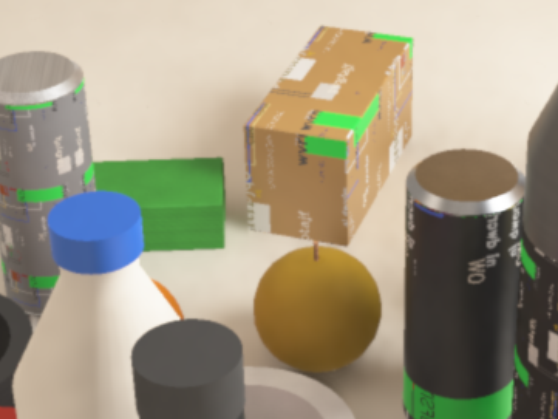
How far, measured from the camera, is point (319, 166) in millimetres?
855

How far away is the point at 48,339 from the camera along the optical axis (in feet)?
1.710

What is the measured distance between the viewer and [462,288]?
0.682 m

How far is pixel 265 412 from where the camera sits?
747 millimetres
